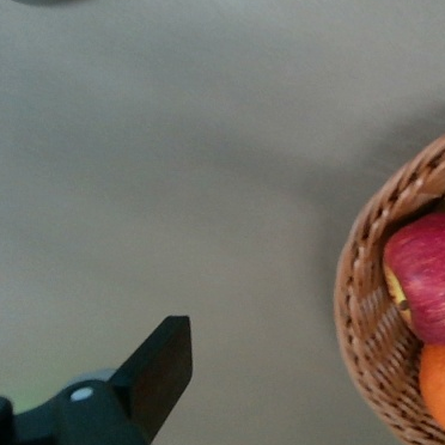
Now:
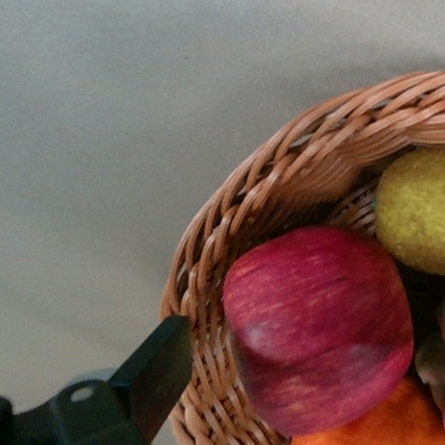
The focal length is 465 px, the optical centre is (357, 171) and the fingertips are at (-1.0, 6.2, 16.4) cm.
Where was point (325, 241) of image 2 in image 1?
out of view
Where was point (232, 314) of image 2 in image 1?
[402, 266]
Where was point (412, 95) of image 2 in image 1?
out of view
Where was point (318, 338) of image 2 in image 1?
out of view
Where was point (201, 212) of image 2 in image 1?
[368, 207]
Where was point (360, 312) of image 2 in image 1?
out of view
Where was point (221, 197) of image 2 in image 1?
[383, 196]
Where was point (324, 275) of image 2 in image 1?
out of view
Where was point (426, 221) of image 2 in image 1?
out of view
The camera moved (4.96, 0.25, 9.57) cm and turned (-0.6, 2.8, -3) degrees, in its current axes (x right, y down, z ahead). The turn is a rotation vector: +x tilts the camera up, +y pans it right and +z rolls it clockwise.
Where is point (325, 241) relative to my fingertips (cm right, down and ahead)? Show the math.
Same point in image 1: out of view, so can't triangulate
Estimated depth ≈ 16.2 cm
Right of the camera = (x − centre x) × depth / focal length = (325 − 357) × 16.2 / 465 = -1.1 cm
Down from the camera = (y − centre y) × depth / focal length = (241 − 171) × 16.2 / 465 = 2.4 cm
Offset = (right, down, depth) − fingertips = (-1.1, 2.4, 16.2) − (-1.0, 6.2, 16.4) = (-0.1, -3.8, -0.2) cm
Between the fingers? no
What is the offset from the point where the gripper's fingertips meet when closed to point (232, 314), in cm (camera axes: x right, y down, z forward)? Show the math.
Same point in image 1: (402, 266)
Lens distortion: small
With the camera's turn undone = (402, 266) rotated by (0.6, -2.8, 3) degrees = (374, 262)
Shift in x = 374 − 232 = 142 px
Pixels from centre = 374 − 357 = 17 px
Depth = (focal length × move right − pixels from centre × move ahead) / shift = (465 × 4.96 − 17 × 9.57) / 142 = (2306.4 − 162.69) / 142 = 2143.71 / 142 = 15.1 cm
Right of the camera = (x − centre x) × depth / focal length = (232 − 357) × 15.1 / 465 = -4.1 cm
Down from the camera = (y − centre y) × depth / focal length = (314 − 171) × 15.1 / 465 = 4.6 cm
Offset = (right, down, depth) − fingertips = (-4.1, 4.6, 15.1) − (-1.0, 6.2, 16.4) = (-3.1, -1.6, -1.3) cm
Between the fingers? maybe
